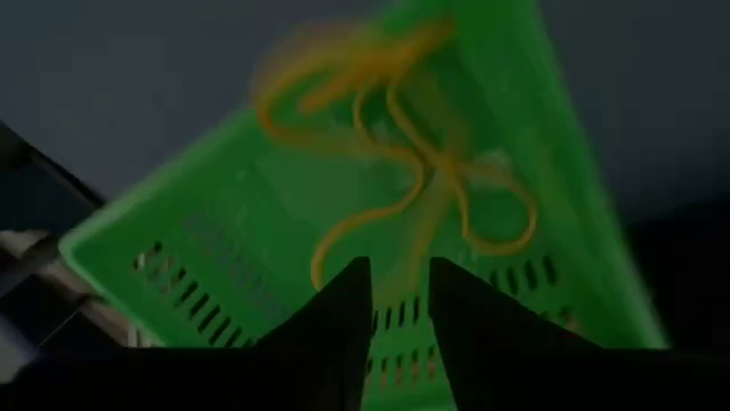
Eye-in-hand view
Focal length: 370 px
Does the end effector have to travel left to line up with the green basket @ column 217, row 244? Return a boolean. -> true
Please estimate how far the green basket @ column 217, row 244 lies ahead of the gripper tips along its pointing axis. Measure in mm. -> I'd say 54 millimeters.
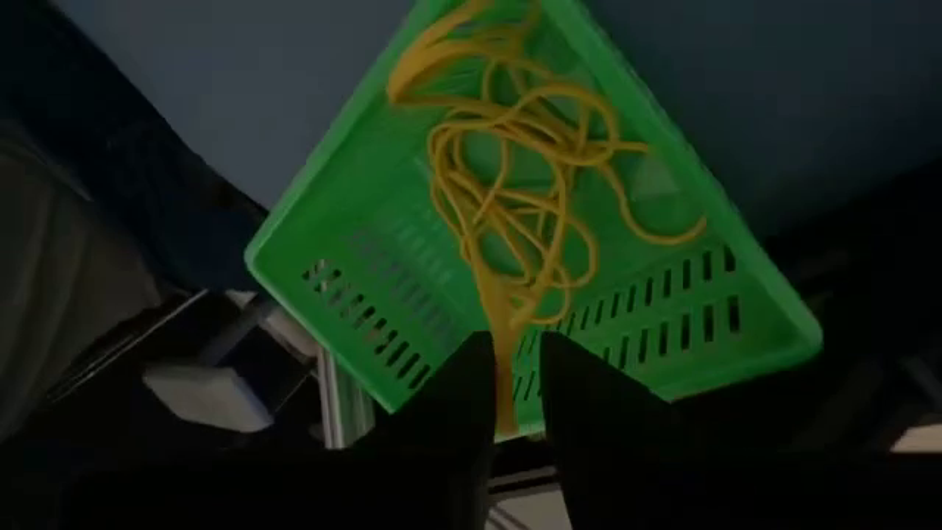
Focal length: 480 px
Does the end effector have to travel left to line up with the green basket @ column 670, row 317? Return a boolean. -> false
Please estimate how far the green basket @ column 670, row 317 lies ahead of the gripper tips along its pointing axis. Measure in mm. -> I'd say 37 millimeters.
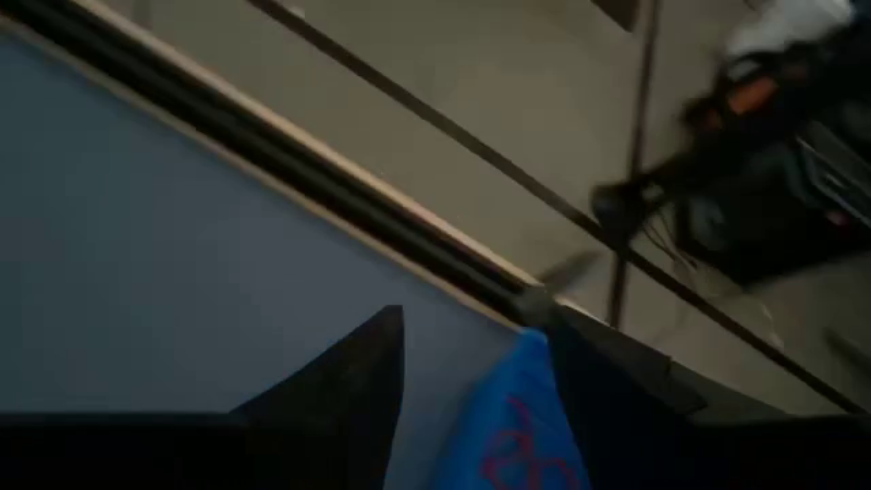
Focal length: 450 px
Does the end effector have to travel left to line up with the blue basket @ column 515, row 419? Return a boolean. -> false
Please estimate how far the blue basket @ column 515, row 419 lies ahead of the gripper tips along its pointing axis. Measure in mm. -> I'd say 112 millimeters.
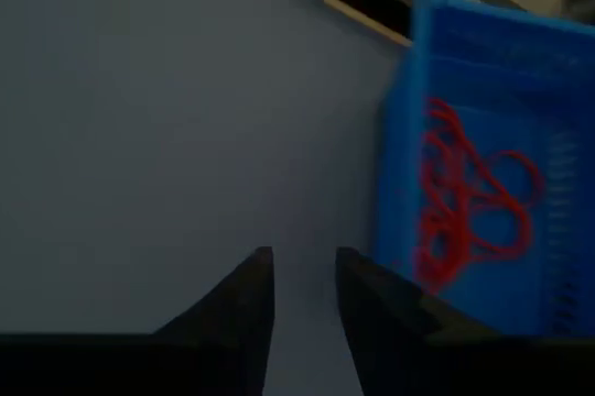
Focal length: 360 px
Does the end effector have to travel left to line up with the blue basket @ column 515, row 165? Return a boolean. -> false
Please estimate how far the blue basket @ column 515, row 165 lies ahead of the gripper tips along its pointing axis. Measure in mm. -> I'd say 91 millimeters.
